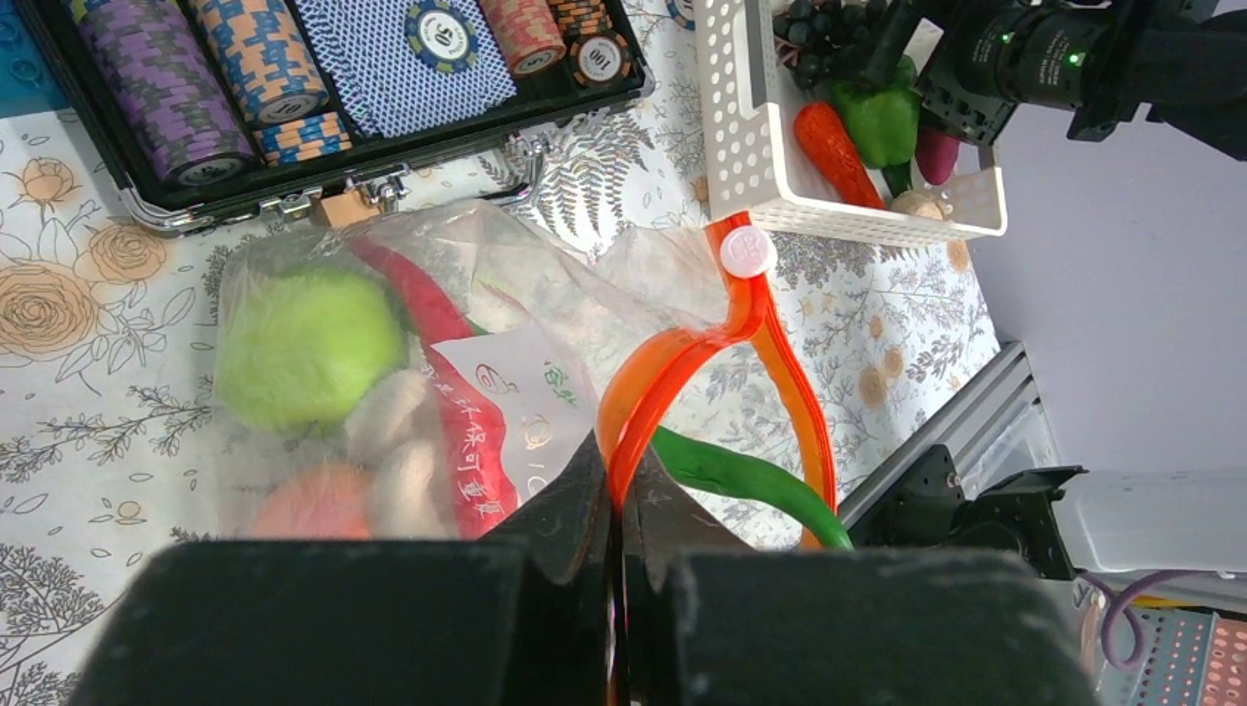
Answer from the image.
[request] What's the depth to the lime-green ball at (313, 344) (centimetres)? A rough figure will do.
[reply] 26 centimetres
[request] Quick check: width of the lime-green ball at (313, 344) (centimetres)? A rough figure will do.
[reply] 8 centimetres
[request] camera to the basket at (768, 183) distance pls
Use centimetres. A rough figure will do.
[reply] 41 centimetres
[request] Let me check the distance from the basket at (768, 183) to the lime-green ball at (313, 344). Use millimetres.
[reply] 292 millimetres
